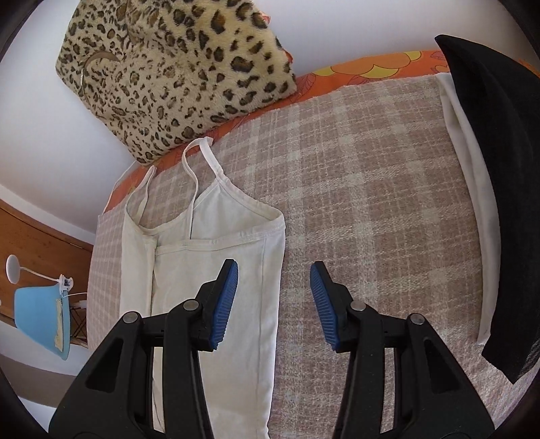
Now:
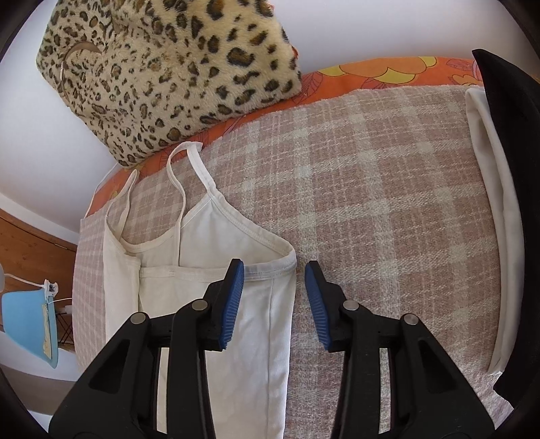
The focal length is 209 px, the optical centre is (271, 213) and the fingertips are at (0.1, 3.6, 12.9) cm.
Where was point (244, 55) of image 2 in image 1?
[244, 62]
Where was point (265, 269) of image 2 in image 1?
[258, 230]
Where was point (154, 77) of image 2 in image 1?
[169, 83]
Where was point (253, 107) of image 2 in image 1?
[255, 106]
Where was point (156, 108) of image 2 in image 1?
[172, 110]
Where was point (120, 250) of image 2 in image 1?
[138, 232]
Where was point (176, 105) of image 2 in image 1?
[189, 106]
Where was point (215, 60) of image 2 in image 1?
[221, 68]
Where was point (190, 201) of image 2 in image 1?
[202, 187]
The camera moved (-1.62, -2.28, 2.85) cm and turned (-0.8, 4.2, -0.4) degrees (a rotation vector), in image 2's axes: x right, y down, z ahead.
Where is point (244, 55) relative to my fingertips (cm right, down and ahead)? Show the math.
Match in image 1: (244, 62)
Lens distortion: large, but it mostly cancels out here
Without the rotation = (244, 62) rotated by (0.8, -4.2, 0.4) degrees = (229, 55)
Disparity in x = 229 - 244 = -15 px
Pixels from centre = 229 - 271 = -42 px
Depth = (focal length * move right - pixels from centre * move ahead) / disparity = (209 * (-1.62) - (-42) * 2.85) / (-15) = (-338.58 - (-119.7)) / (-15) = -218.88 / (-15) = 14.6 cm
Right of the camera ~ -2.4 cm
Down from the camera ~ -14.1 cm
From the fingertips = (right, down, depth) - fingertips = (-2.4, -14.1, 14.6) - (0.1, 3.6, 12.9) = (-2.5, -17.7, 1.7) cm
Would the fingertips close on that exact spot? no
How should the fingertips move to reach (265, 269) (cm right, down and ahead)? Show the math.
Match in image 1: (258, 230)
Lens distortion: small
Without the rotation = (258, 230) rotated by (0.8, -4.2, 0.4) degrees = (242, 227)
Disparity in y = 227 - 269 = -42 px
Pixels from centre = 227 - 213 = 14 px
Depth = (focal length * move down - pixels from centre * move ahead) / disparity = (209 * (-2.28) - 14 * 2.85) / (-42) = (-476.52 - 39.9) / (-42) = -516.42 / (-42) = 12.3 cm
Right of the camera = (x - centre x) * depth / focal length = (265 - 271) * 12.3 / 209 = -0.4 cm
Down from the camera = (y - centre y) * depth / focal length = (269 - 213) * 12.3 / 209 = 3.3 cm
From the fingertips = (right, down, depth) - fingertips = (-0.4, 3.3, 12.3) - (0.1, 3.6, 12.9) = (-0.5, -0.3, -0.6) cm
Would the fingertips close on that exact spot? yes
